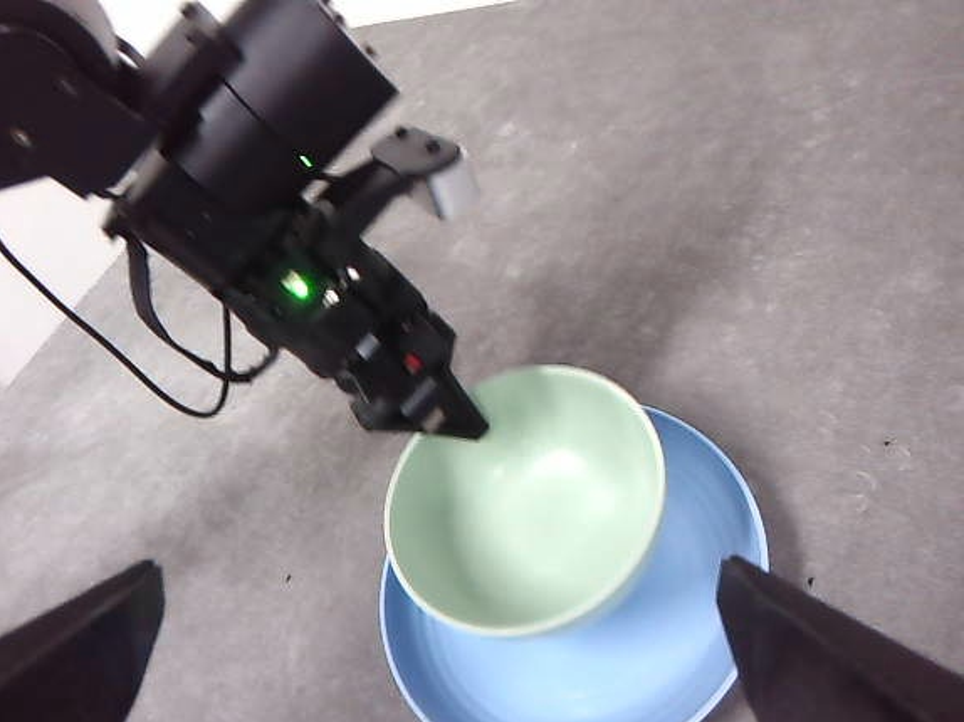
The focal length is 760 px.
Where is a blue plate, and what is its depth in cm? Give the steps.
Location: (581, 701)
Endpoints: (420, 717), (760, 517)
Apparent size = √((760 - 420)² + (717 - 517)²) = 394 px
True size ≈ 18.5 cm
Depth = focal length · true size / apparent size = 760 · 18.5 / 394 = 35.7 cm
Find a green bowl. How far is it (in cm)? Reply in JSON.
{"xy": [521, 529], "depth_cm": 39.6}
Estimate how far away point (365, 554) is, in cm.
46.7
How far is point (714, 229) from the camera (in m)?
0.497
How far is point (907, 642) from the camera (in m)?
0.319
